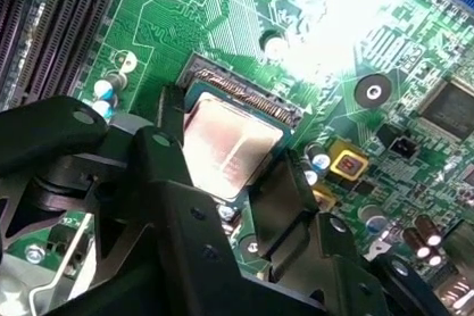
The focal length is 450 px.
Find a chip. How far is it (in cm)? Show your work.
Pixel: (456, 109)
Endpoints: (442, 131), (469, 90)
Size in the image = √((469 - 442)² + (131 - 90)²) = 49 px
Physical size ≈ 1.5 cm
Depth = focal length · physical size / size in the image = 450 · 1.5 / 49 = 13.8 cm
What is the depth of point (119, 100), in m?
0.149
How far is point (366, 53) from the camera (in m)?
0.142
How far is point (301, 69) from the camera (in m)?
0.144
